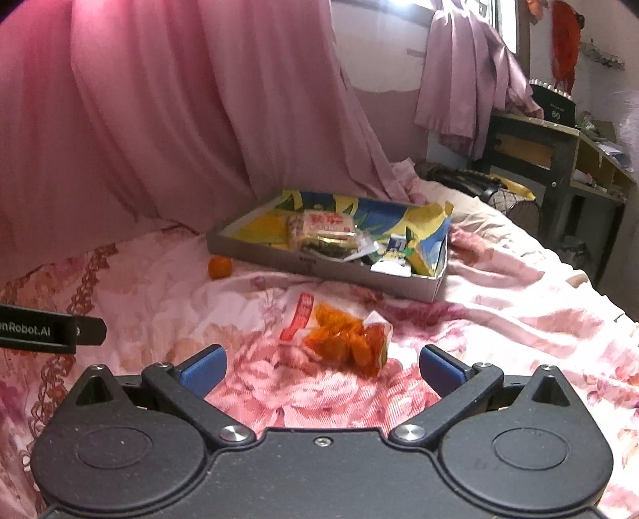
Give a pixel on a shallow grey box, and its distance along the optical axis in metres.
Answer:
[319,271], 0.382 metres

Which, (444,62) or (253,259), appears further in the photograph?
(444,62)

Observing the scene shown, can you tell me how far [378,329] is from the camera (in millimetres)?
274

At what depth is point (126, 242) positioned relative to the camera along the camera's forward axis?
0.443m

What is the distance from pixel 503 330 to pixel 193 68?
696 mm

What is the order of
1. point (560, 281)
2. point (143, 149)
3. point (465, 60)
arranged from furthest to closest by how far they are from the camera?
point (465, 60) > point (143, 149) > point (560, 281)

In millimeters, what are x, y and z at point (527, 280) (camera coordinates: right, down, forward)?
(299, 8, 363)

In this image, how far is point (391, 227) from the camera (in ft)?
1.727

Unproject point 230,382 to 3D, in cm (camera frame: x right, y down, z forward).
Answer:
(-8.4, 9.7, 25.0)

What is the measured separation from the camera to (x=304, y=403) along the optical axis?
0.781 feet

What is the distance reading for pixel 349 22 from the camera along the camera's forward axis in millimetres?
540

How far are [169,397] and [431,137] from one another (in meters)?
0.918

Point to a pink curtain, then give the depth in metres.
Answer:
(159,119), 0.455 metres

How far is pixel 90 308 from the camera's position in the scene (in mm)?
301

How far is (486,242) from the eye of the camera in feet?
1.348

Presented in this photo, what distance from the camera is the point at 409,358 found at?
286 mm

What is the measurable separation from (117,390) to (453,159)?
99.7 centimetres

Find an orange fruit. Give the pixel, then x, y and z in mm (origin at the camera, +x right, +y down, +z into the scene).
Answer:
(219, 267), at (-138, -11, 385)

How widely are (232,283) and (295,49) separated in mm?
511
